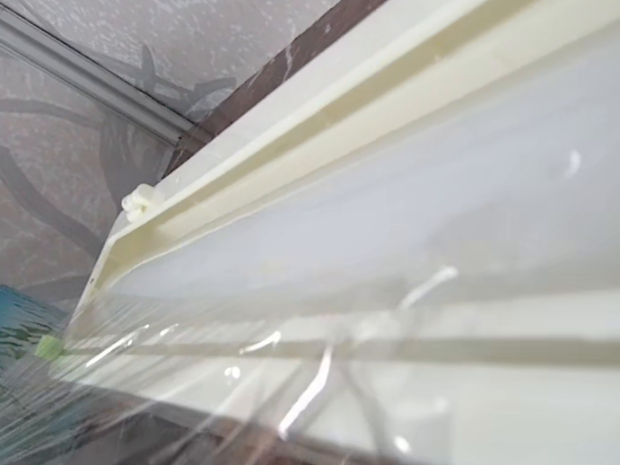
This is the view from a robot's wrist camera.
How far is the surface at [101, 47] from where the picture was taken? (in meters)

0.661 m

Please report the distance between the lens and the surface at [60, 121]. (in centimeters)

69.8 cm

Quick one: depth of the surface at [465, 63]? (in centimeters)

10.7 cm

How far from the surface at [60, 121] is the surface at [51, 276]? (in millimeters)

171 mm

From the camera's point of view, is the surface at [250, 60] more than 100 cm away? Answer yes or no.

No

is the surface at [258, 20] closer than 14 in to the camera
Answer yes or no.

No

